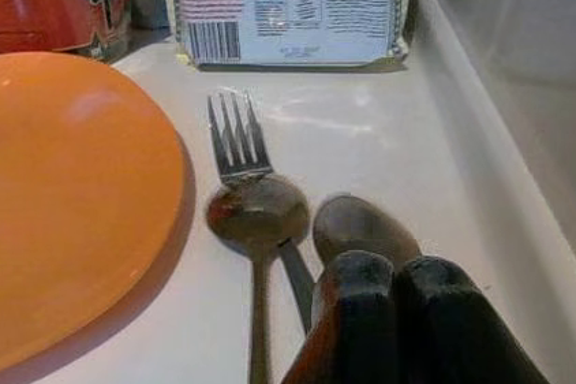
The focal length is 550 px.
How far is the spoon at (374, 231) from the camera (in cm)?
23.6
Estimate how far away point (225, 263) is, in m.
0.216
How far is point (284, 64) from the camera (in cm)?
36.1
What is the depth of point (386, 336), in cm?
7.3
